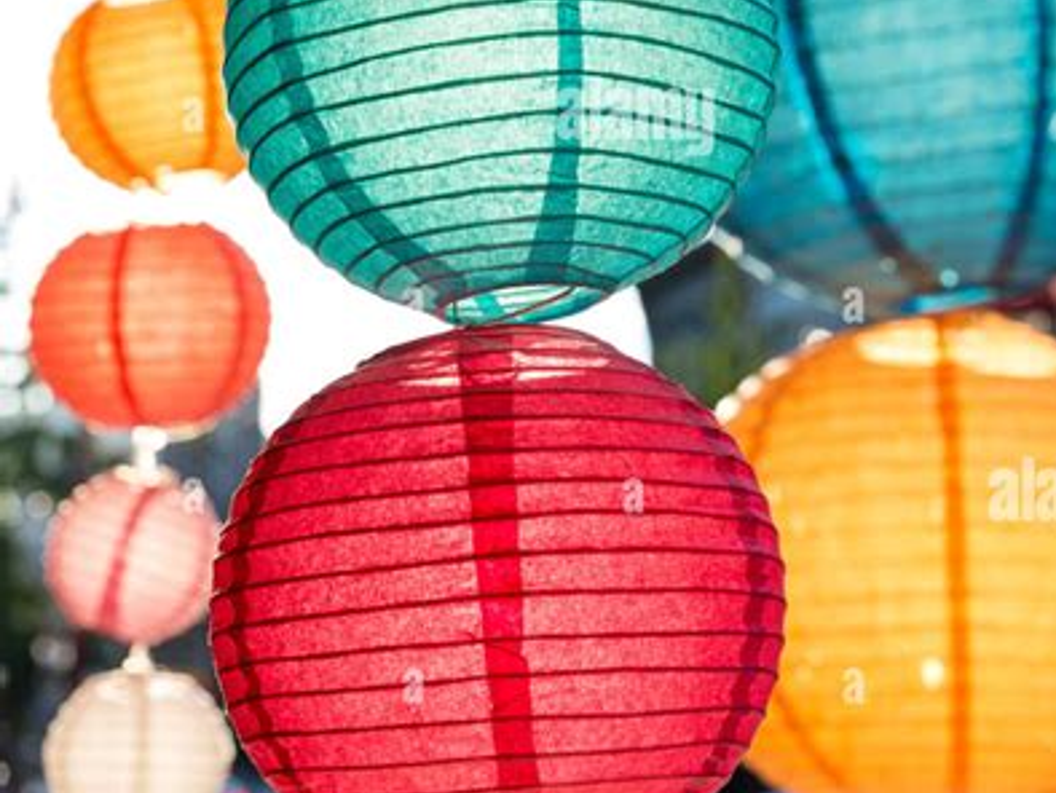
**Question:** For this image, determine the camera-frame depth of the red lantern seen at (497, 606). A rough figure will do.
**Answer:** 1.5 meters.

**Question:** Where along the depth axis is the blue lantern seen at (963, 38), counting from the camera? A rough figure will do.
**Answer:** 1.9 meters.

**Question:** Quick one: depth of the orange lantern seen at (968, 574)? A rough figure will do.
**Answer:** 1.9 meters.

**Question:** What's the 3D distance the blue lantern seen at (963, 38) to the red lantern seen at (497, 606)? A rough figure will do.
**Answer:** 0.5 meters.

